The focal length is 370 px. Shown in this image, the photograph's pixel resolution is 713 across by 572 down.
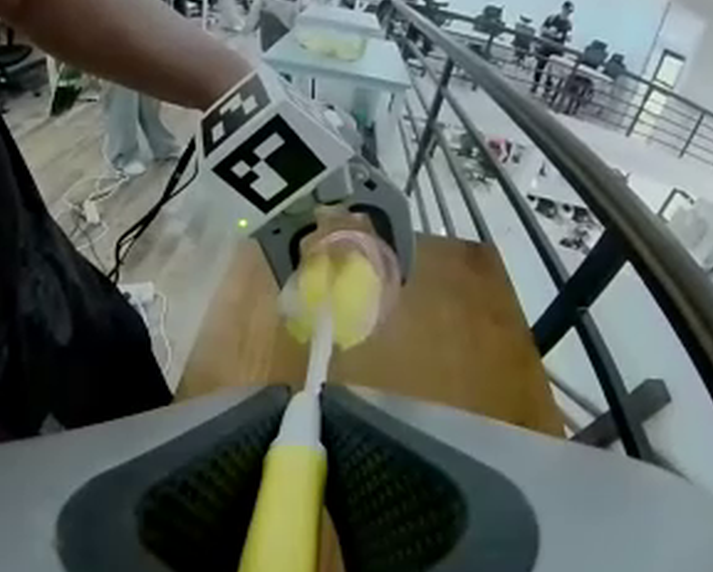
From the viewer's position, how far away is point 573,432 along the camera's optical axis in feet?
7.964

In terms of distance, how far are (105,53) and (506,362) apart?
2.472 feet

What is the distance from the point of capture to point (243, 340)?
58.8 centimetres

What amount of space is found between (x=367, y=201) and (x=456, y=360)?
461 mm

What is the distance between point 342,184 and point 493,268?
70.2 cm

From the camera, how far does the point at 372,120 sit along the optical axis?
121.93 inches

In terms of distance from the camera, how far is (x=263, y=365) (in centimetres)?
56.8

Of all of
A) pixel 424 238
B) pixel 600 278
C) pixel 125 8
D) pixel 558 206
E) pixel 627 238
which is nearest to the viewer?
pixel 125 8

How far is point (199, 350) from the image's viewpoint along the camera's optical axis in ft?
1.799

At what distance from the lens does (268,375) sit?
560 millimetres

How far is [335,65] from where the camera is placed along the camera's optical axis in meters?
1.848

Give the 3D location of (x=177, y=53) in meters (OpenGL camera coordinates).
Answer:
(-0.155, 0.199, -0.257)

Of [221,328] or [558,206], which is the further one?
[558,206]

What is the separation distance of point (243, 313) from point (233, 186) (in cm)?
43.3

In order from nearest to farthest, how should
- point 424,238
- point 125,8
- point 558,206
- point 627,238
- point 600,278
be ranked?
point 125,8, point 627,238, point 600,278, point 424,238, point 558,206

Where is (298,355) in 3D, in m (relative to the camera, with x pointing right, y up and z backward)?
(-0.091, -0.113, -0.599)

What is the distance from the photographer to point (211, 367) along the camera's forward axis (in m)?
0.538

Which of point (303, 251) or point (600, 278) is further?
point (600, 278)

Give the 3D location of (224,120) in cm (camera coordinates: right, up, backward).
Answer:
(-8.3, 10.4, -20.9)

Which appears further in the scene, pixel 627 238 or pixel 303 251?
pixel 627 238

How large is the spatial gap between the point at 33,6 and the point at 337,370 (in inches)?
24.01

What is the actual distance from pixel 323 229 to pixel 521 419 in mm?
518

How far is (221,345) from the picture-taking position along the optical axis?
56.9 centimetres
